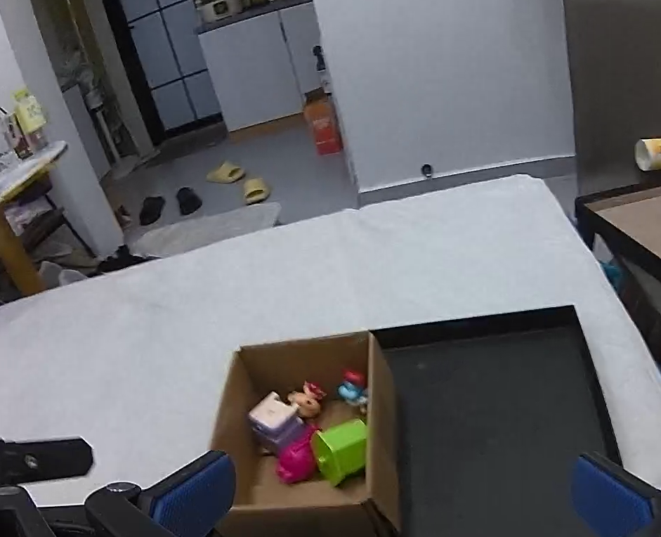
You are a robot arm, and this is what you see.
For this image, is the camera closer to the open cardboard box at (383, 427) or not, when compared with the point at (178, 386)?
Yes.
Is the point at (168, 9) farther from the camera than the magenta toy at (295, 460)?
Yes.
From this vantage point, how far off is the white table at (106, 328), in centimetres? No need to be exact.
~89 centimetres.
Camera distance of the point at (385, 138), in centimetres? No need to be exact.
~187 centimetres.
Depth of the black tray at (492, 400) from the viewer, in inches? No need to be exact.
~21 inches.
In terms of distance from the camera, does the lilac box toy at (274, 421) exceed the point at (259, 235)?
No.
